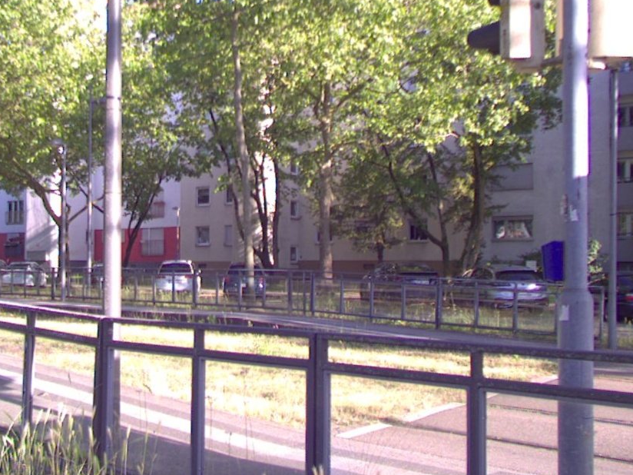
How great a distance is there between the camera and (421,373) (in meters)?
9.54

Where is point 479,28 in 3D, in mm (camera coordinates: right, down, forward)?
(817, -1049, 4149)

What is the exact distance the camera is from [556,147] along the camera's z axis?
43.2 m

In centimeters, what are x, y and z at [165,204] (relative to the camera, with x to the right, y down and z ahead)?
(-1123, -237, 5559)

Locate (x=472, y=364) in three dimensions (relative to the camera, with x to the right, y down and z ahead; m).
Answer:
(2.07, 1.69, 10.97)

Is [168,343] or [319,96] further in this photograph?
[319,96]

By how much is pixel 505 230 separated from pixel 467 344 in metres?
32.5

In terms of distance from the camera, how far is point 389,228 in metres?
42.0

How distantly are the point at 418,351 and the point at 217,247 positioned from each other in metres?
41.8

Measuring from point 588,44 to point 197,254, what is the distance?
167ft

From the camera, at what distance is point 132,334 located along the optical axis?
47.1 ft

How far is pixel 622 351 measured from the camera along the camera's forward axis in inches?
502

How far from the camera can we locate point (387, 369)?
32.3ft

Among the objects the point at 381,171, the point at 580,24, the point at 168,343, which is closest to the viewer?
the point at 580,24

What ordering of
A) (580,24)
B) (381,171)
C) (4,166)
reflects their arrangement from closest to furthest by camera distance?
(580,24) → (381,171) → (4,166)

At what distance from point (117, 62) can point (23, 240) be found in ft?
189

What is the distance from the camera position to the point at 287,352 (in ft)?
38.5

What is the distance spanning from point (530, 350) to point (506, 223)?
32.8m

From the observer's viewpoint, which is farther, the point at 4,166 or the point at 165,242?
the point at 165,242

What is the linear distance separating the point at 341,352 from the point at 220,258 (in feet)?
137

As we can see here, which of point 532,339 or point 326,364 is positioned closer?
point 326,364

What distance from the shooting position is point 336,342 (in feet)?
43.8

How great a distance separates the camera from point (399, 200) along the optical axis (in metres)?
42.3
